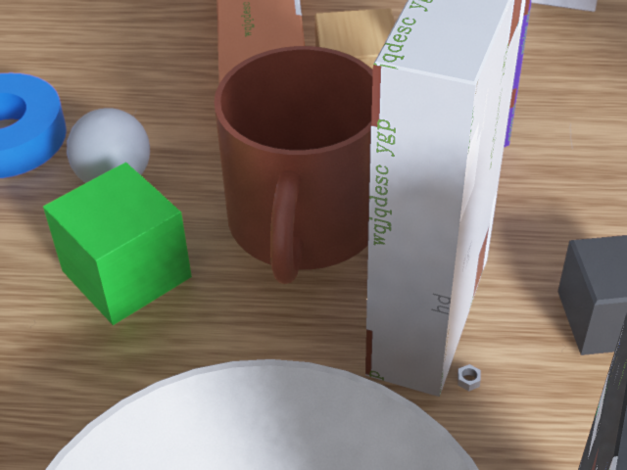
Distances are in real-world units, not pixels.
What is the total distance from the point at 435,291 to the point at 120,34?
330mm

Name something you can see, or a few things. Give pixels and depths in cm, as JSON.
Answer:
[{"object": "nut", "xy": [471, 372], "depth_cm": 46.2}, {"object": "box", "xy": [434, 179], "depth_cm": 36.5}]

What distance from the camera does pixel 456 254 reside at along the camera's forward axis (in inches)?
15.27

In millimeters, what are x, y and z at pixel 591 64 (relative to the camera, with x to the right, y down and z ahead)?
(166, -102, 618)

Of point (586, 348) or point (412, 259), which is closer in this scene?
point (412, 259)

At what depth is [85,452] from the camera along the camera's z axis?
38.6 cm

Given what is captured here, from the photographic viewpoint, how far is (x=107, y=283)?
467 mm

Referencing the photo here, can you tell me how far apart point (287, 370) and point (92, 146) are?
18.2 centimetres

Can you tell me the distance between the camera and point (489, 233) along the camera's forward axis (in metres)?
0.491

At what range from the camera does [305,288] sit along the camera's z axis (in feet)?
1.643

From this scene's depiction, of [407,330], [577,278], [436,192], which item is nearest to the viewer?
[436,192]

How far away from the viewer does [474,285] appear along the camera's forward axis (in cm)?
48.4

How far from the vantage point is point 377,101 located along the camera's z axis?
1.146 ft

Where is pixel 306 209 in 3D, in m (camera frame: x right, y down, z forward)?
(-0.003, -0.012, 0.479)

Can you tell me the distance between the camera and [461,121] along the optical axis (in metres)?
0.343

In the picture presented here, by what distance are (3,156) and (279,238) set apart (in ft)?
0.614

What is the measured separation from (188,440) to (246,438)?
0.023 m

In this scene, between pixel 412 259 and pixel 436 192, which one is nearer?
pixel 436 192
